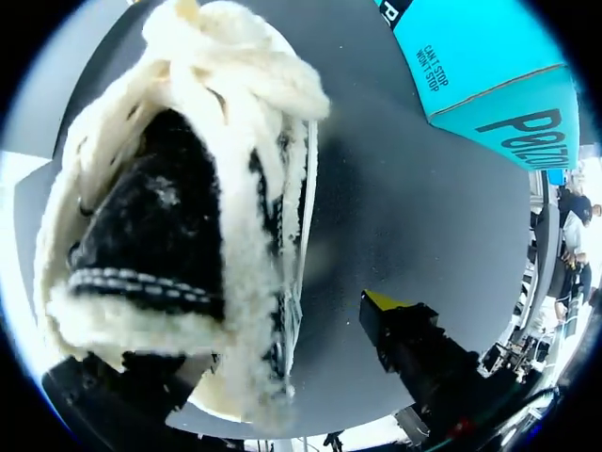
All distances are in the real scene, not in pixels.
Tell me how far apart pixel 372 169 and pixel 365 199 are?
2.2cm

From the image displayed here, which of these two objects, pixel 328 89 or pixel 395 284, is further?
pixel 395 284

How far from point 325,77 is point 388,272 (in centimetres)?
15.5

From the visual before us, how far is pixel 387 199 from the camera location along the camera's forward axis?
0.13 m

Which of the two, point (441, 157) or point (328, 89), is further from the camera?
point (441, 157)

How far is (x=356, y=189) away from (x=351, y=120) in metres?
0.05

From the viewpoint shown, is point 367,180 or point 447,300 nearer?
point 367,180

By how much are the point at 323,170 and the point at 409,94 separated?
0.12 meters

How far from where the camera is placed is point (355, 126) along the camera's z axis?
0.408 ft

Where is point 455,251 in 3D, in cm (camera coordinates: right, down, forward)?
(14.9, 2.7, 15.0)

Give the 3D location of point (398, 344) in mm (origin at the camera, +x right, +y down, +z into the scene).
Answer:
(38, 48, 62)

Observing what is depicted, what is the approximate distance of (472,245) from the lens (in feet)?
0.51

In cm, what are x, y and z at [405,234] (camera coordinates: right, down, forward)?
(7.8, 0.8, 13.7)

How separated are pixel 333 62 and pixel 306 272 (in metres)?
0.16

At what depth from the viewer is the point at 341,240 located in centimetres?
12.9

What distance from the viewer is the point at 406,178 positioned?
13.4 centimetres

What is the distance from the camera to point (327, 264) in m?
0.13

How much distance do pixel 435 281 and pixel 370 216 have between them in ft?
0.32

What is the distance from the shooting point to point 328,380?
0.14 m

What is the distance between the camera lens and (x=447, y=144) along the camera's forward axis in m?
0.14

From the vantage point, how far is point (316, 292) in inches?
5.07
